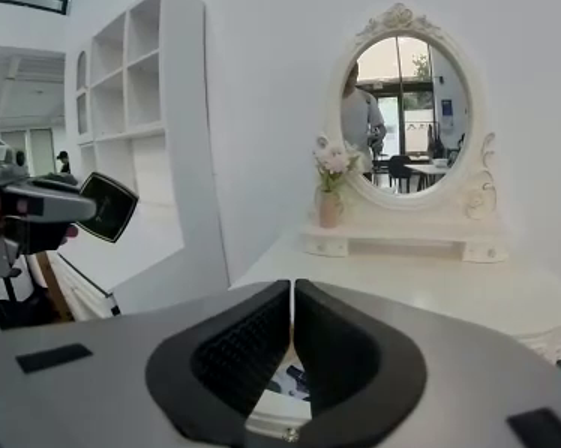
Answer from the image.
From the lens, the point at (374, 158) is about 0.745 m away.
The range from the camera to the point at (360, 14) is 0.546 m.
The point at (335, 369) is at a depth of 0.089 m.
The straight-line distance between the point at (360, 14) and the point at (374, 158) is 0.530 m.
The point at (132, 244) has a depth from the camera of 0.970 m.
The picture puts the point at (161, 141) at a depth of 1.175 m.
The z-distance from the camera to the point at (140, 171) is 1.339 m.
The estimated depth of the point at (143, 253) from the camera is 0.887 m.
